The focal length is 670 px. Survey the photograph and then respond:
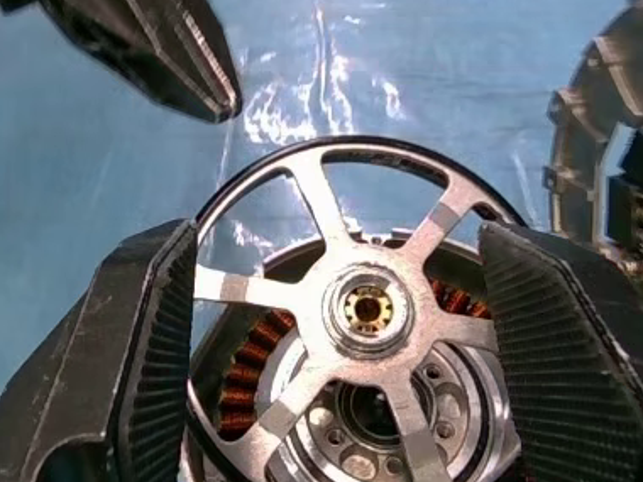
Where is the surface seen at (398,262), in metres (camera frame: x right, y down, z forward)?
(0.016, 0.005, 0.144)

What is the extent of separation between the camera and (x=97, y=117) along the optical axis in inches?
9.95

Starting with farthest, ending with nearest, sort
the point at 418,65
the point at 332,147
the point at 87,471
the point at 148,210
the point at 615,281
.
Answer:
the point at 418,65
the point at 148,210
the point at 332,147
the point at 615,281
the point at 87,471

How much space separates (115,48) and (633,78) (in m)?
0.103

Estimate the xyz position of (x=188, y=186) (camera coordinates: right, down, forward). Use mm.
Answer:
(-47, -19, 232)

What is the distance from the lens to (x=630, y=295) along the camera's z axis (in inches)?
3.14

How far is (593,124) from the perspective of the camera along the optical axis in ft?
0.472

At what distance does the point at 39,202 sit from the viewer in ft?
0.751

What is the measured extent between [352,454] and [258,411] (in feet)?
0.073

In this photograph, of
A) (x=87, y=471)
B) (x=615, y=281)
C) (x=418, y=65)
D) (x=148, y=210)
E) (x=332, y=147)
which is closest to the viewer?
(x=87, y=471)

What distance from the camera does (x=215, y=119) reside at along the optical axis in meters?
0.133

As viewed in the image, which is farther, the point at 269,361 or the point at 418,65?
the point at 418,65

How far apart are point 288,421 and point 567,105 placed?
0.090 metres

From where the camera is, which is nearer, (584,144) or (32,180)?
(584,144)

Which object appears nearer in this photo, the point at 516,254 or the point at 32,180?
the point at 516,254

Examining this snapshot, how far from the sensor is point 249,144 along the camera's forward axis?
9.61 inches

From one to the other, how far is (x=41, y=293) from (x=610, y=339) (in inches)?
7.06

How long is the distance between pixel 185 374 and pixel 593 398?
46mm

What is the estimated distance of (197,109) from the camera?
134 mm

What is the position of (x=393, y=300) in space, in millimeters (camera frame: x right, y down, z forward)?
(15, 12, 144)

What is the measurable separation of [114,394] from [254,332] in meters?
0.090

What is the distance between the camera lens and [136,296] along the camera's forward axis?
75mm

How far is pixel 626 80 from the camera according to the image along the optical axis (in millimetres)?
132
